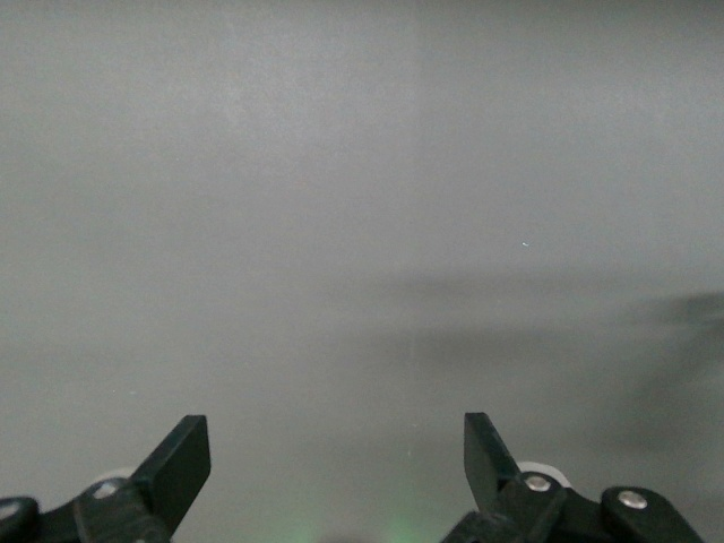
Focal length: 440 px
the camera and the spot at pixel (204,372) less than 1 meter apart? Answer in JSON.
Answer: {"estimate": true}
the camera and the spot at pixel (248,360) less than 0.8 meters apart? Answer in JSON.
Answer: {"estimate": true}
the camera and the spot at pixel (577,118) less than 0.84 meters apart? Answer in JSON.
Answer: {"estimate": true}
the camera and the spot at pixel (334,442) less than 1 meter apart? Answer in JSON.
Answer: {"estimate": true}
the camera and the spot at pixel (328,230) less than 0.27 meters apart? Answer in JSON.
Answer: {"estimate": false}
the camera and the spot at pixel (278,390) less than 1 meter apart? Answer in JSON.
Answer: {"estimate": true}
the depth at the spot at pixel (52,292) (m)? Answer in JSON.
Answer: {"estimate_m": 0.553}
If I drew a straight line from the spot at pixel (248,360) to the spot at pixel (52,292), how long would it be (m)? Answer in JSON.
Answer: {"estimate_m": 0.261}
